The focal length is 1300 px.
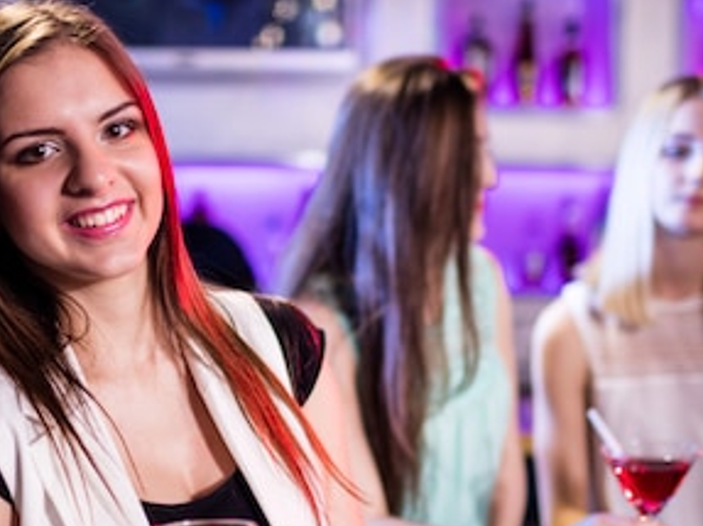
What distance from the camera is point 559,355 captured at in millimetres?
2829

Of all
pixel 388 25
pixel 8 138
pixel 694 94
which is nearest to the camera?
pixel 8 138

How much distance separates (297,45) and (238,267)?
5.22 feet

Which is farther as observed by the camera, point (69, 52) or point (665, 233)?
point (665, 233)

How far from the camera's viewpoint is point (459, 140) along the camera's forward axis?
256 centimetres

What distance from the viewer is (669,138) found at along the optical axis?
2914 mm

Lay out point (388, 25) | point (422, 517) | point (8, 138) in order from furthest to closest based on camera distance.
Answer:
point (388, 25) > point (422, 517) > point (8, 138)

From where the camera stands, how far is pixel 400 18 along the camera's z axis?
171 inches

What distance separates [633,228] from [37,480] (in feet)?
5.70

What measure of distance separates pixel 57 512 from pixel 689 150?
1841 mm

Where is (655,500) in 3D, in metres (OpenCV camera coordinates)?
(0.47, 0.37, 2.03)

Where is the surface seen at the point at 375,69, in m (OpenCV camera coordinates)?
(0.05, -0.39, 2.66)

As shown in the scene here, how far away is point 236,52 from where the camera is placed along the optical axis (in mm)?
4317

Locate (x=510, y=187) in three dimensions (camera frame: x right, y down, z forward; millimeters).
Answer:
(564, -267, 4674)

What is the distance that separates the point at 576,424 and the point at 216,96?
6.50 feet

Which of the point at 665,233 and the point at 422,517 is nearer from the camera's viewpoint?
the point at 422,517

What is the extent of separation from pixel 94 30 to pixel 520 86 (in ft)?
10.0

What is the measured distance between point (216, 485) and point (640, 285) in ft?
4.87

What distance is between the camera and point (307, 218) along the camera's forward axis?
104 inches

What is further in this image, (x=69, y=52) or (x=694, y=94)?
(x=694, y=94)

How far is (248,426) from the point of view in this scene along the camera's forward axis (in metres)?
1.66

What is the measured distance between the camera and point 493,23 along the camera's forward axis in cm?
463

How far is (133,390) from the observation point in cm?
171
